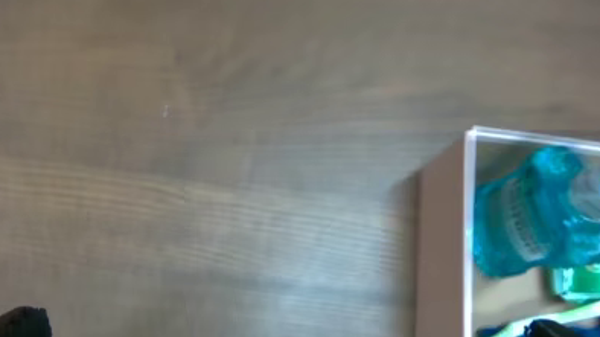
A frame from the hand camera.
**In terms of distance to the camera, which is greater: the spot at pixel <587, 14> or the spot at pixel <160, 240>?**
spot at pixel <587, 14>

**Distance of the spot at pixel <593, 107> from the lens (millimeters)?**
478

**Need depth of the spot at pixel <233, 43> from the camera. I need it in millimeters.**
460

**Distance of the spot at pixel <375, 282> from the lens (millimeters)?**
411

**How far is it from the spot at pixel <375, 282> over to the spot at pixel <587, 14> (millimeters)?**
355

